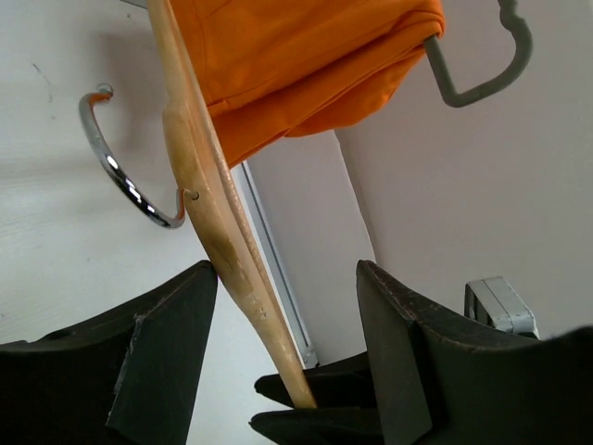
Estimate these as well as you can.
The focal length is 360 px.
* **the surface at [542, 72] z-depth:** 0.539 m
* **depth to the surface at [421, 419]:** 0.073 m
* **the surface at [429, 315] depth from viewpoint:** 0.086 m
